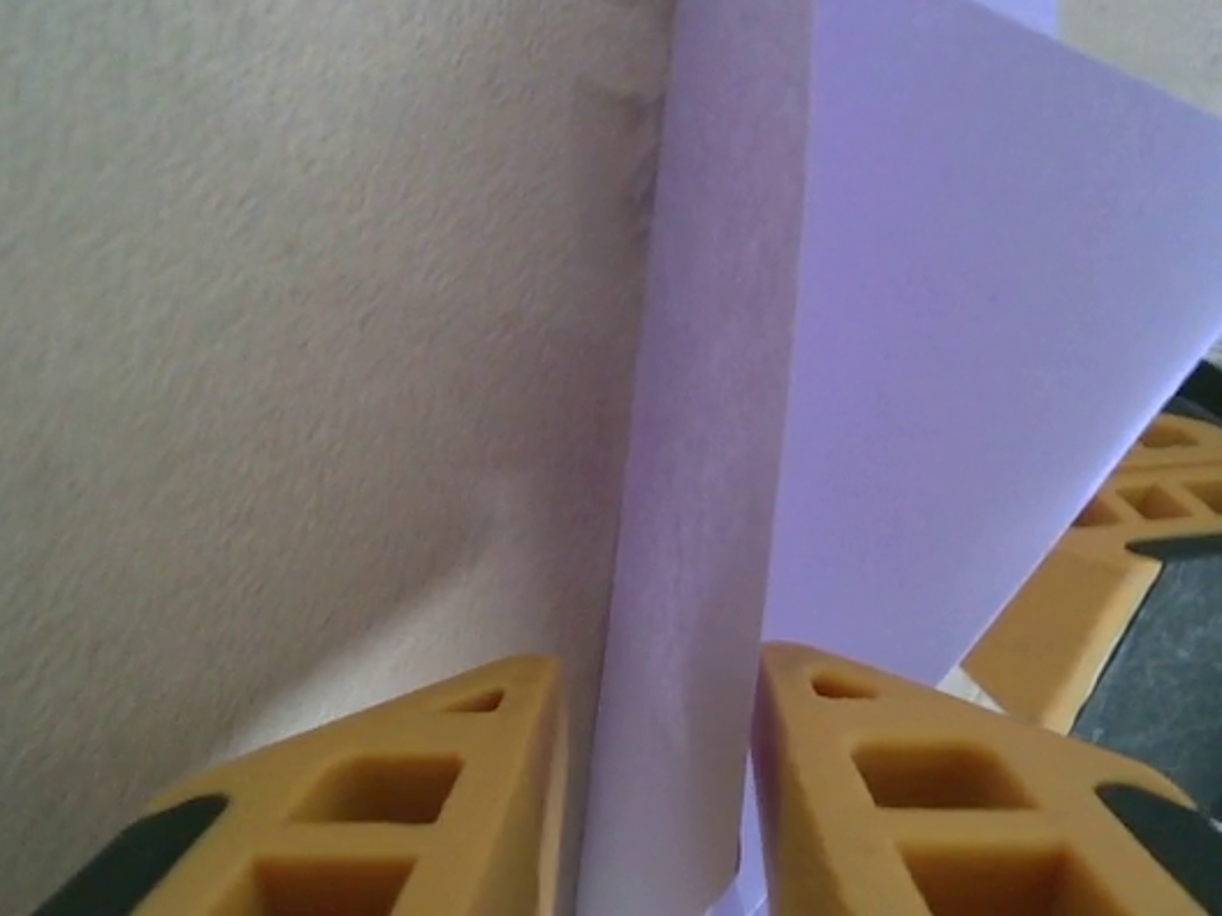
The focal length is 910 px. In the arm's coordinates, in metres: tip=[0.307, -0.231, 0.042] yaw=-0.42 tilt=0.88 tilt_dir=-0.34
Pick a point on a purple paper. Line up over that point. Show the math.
Purple paper: at (1014, 237)
Going straight down, the gripper lands at: (481, 581)
Gap right in the picture ~ 0.051 m
Gap up in the picture ~ 0.040 m
Picture right, in the arm's axes = (cos(yaw), sin(yaw)) = (cos(-0.42), sin(-0.42)) = (0.913, -0.408)
Picture up, in the arm's axes = (-sin(yaw), cos(yaw)) = (0.408, 0.913)
Move = gap right * picture right + gap up * picture up = 0.051 * (0.913, -0.408) + 0.040 * (0.408, 0.913) = (0.063, 0.016) m
New position = tip + move = (0.307, -0.231) + (0.063, 0.016) = (0.370, -0.215) m
Length of the move = sqrt(0.063**2 + 0.016**2) = 0.065 m
Lined up already (within 0.02 m)? 0.065 >= 0.02, so no
